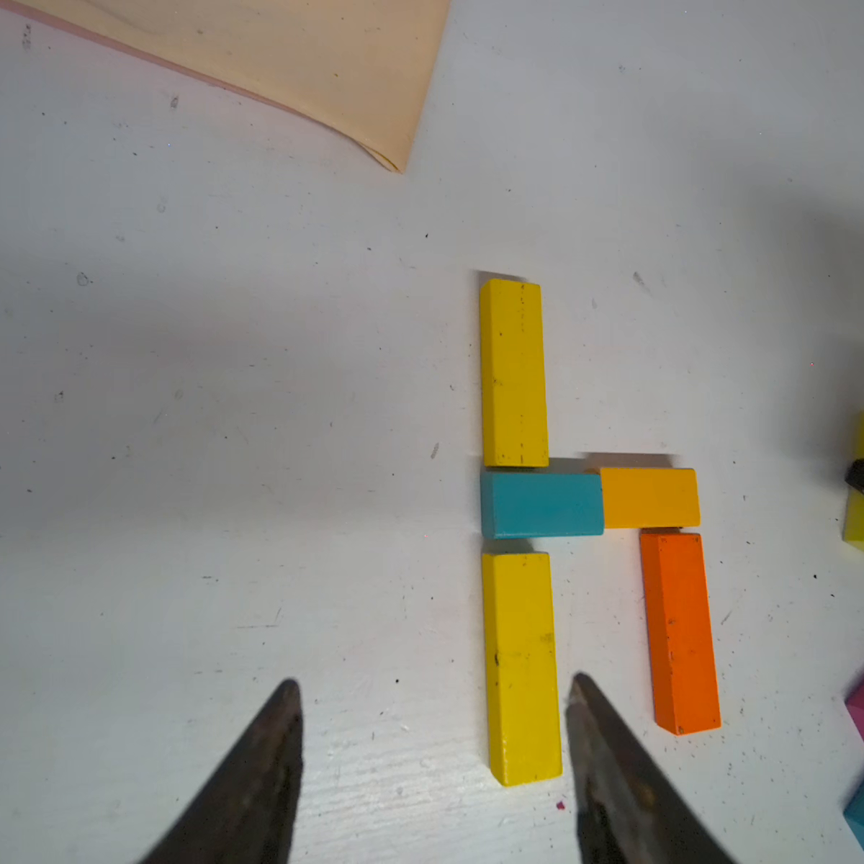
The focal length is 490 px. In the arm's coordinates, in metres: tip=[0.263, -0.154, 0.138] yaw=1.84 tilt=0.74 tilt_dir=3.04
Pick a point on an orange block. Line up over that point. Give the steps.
Orange block: pixel (671, 553)
Spot straight below the gripper: (340, 607)
Error right in the picture ≈ 0.166 m
Error up in the picture ≈ 0.020 m
Picture right, in the arm's axes = (cos(yaw), sin(yaw)) = (cos(1.84), sin(1.84)) = (-0.266, 0.964)
Picture up, in the arm's axes = (-sin(yaw), cos(yaw)) = (-0.964, -0.266)
Move = error right · picture right + error up · picture up = 0.166 · (-0.266, 0.964) + 0.020 · (-0.964, -0.266) = (-0.063, 0.155) m
New position = tip + move = (0.263, -0.154) + (-0.063, 0.155) = (0.200, 0.001) m
Distance to move = √((-0.063)² + 0.155²) = 0.167 m
Already lined up (within 0.02 m)? 0.167 ≥ 0.02, so no
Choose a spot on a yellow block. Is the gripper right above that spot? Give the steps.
Yellow block: pixel (517, 589)
Spot straight below the gripper: (340, 607)
Error right in the picture ≈ 0.078 m
Error up in the picture ≈ 0.007 m
Picture right, in the arm's axes = (cos(yaw), sin(yaw)) = (cos(1.84), sin(1.84)) = (-0.266, 0.964)
Picture up, in the arm's axes = (-sin(yaw), cos(yaw)) = (-0.964, -0.266)
Move = error right · picture right + error up · picture up = 0.078 · (-0.266, 0.964) + 0.007 · (-0.964, -0.266) = (-0.027, 0.073) m
New position = tip + move = (0.263, -0.154) + (-0.027, 0.073) = (0.236, -0.081) m
Distance to move = √((-0.027)² + 0.073²) = 0.078 m
Lined up (within 0.02 m)? 0.078 ≥ 0.02, so no
